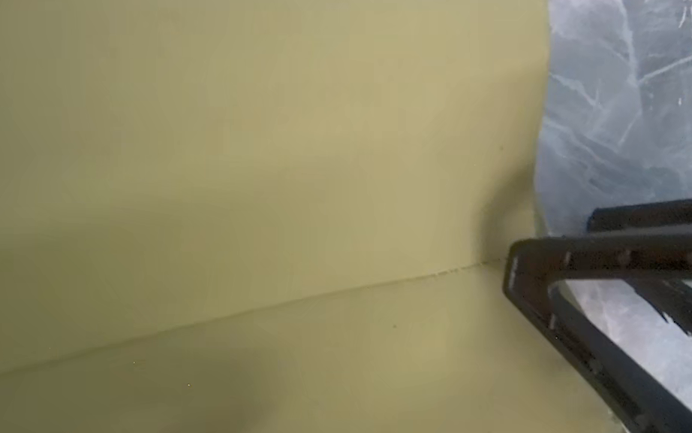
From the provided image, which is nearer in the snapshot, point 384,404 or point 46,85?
point 46,85

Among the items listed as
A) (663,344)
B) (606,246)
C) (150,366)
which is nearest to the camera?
(606,246)

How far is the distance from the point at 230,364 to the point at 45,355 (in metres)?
0.045

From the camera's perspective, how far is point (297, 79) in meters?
0.128

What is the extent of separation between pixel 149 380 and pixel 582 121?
0.559 ft

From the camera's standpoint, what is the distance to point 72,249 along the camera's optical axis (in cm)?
12.5

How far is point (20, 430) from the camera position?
126 millimetres

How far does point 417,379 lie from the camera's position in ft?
0.477

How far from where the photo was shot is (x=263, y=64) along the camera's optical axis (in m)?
0.126

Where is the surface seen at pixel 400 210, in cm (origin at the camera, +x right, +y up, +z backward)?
(1.6, 0.1, -14.5)

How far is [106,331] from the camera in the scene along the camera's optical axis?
5.25 inches

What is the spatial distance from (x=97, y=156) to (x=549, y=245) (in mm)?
110

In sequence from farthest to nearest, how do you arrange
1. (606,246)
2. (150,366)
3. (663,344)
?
(663,344) > (150,366) > (606,246)

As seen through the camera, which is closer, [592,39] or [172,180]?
[172,180]

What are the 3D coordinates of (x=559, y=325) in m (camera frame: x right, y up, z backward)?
(0.056, -0.027, -0.127)

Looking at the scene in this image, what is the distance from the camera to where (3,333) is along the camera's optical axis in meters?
0.126

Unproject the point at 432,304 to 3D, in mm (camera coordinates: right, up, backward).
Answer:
(27, -25, -152)

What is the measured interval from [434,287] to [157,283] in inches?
3.07

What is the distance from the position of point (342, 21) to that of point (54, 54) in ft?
0.212

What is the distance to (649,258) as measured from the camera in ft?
0.351

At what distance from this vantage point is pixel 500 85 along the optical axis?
0.144 meters

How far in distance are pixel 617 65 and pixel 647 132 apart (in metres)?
0.028

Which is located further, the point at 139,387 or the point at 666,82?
the point at 666,82
